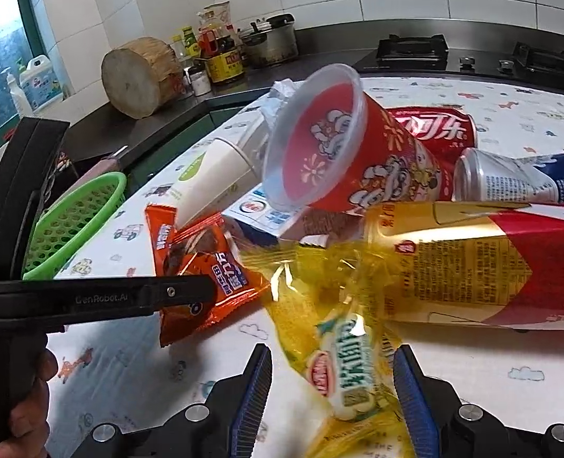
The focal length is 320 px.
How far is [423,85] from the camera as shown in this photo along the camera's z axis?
52.4 centimetres

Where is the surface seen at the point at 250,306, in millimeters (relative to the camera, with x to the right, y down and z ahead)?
(-23, 53, 218)

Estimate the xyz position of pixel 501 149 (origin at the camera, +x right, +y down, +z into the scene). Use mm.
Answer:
(237, -98, 293)

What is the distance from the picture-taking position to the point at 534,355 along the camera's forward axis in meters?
0.127

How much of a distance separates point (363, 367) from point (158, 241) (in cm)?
16.7

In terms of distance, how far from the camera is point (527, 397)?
4.38 inches

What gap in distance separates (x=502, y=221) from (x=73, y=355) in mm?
329

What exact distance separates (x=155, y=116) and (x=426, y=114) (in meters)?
0.983

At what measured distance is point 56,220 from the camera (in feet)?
1.802

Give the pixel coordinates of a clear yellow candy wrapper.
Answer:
(345,376)

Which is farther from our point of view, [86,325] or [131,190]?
[131,190]

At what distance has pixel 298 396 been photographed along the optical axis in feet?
0.516

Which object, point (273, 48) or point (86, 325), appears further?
point (273, 48)

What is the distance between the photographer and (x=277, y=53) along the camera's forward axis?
43.06 inches

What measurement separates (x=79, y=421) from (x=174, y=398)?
3.68 inches

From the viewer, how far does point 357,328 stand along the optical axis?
9.6 centimetres

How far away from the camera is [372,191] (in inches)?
6.56

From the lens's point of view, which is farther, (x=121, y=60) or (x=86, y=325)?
(x=121, y=60)

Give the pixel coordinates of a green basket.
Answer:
(77, 224)
